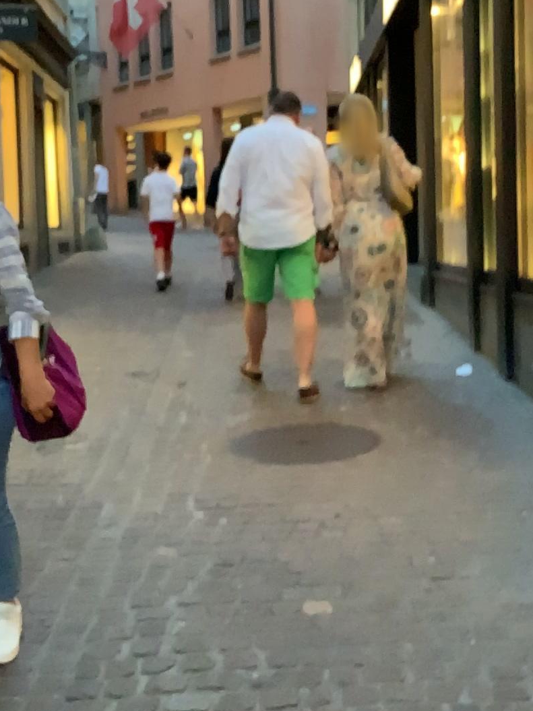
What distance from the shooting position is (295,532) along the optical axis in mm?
4019

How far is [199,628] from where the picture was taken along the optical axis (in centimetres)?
323

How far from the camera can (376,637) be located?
10.2ft

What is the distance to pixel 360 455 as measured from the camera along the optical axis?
4.98 metres

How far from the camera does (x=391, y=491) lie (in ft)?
14.6

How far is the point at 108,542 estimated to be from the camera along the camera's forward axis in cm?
397
